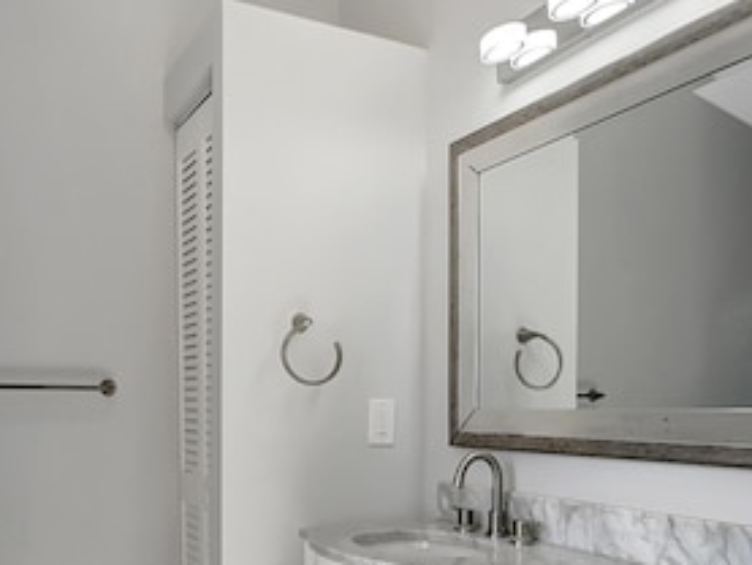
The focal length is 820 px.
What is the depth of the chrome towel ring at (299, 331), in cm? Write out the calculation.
Endpoints: (284, 333), (335, 378)
Actual size ≈ 17.3 cm
Size in pixels = √((335 − 284)² + (378 − 333)²) = 68 px
Depth = focal length × actual size ÷ size in pixels = 820 × 17.3 ÷ 68 = 208.6 cm
